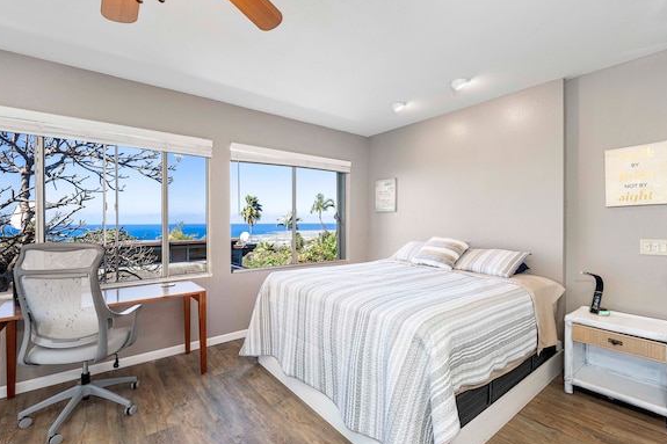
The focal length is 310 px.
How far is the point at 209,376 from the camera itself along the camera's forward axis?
8.70 ft

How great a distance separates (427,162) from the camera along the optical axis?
3939 mm

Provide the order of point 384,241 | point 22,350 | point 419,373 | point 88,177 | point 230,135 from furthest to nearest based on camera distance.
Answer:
point 384,241
point 230,135
point 88,177
point 22,350
point 419,373

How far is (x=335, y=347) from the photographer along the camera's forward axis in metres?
1.93

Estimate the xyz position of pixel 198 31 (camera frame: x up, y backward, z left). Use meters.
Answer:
(1.29, -2.15, 0.91)

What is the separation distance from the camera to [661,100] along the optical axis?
2300 mm

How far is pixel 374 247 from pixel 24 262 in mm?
3742

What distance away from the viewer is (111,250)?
289 centimetres

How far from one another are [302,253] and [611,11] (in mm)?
3615

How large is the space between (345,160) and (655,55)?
318cm

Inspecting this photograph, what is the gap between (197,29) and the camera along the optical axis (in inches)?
83.4

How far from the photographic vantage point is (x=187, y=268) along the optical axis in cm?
329

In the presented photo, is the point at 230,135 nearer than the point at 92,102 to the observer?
No

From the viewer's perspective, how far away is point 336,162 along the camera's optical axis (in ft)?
14.3

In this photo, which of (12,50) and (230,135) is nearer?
(12,50)

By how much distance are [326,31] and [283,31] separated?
29 cm

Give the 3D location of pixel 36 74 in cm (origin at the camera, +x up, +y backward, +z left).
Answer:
(116, -252, 233)

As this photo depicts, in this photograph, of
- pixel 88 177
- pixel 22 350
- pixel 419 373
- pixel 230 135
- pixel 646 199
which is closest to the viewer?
pixel 419 373

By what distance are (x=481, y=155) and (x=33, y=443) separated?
165 inches

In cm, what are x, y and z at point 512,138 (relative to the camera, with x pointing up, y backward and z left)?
(84, -309, -180)

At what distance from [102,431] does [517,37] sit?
376cm

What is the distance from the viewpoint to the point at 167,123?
3088 mm

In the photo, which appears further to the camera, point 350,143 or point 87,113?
point 350,143
